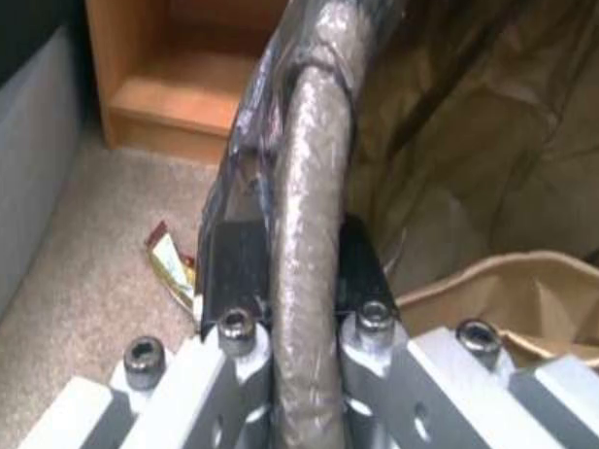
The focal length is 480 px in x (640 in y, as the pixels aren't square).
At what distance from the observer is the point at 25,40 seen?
57.3 centimetres

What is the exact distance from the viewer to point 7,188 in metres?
0.563

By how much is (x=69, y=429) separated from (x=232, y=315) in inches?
1.44

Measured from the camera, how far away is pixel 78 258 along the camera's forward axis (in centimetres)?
66.1

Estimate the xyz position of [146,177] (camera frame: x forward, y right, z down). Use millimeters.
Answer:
(783, -263, -61)

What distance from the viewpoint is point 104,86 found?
29.68 inches

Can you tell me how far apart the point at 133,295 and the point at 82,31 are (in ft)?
1.132

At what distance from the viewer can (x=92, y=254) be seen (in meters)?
0.668

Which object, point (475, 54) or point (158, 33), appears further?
point (158, 33)

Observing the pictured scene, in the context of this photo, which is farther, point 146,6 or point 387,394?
point 146,6

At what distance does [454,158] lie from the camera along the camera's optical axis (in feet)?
0.759

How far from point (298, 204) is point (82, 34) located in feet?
2.461

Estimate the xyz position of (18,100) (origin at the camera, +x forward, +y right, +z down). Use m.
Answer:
(0.570, -0.366, -0.121)

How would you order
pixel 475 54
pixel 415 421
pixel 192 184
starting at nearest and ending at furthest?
pixel 415 421, pixel 475 54, pixel 192 184

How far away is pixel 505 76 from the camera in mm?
214

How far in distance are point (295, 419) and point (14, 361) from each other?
1.914 feet

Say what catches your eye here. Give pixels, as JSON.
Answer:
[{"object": "paper bag", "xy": [545, 305]}]

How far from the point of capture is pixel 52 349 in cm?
57.1
